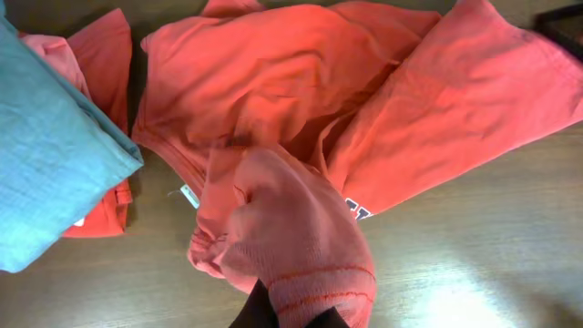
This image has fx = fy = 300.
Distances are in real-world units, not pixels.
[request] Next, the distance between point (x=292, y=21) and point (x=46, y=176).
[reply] 30.5 centimetres
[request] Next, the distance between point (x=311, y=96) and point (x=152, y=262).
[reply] 28.5 centimetres
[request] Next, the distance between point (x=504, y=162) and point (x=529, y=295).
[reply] 18.4 centimetres
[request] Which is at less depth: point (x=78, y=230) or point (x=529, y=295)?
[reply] point (x=78, y=230)
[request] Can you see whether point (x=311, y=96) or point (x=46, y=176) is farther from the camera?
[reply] point (x=311, y=96)
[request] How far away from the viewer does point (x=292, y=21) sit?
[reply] 36.1 centimetres
